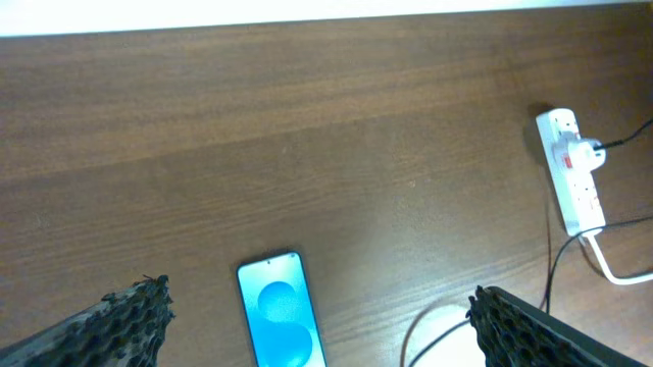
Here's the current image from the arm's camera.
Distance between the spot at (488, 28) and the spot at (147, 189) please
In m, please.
That's roughly 0.567 metres.

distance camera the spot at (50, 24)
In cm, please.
It's about 34.4 centimetres away.

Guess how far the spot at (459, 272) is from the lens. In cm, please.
It's about 46.4 centimetres away.

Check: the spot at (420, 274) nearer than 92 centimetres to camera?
Yes

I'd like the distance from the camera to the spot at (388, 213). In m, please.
Close to 0.443 metres.

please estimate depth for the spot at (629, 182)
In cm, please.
I'd estimate 60.1 centimetres.

